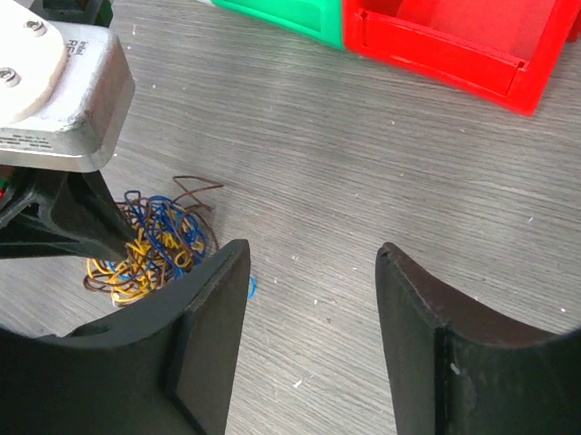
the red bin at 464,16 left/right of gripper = right
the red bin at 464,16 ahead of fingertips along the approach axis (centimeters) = 18
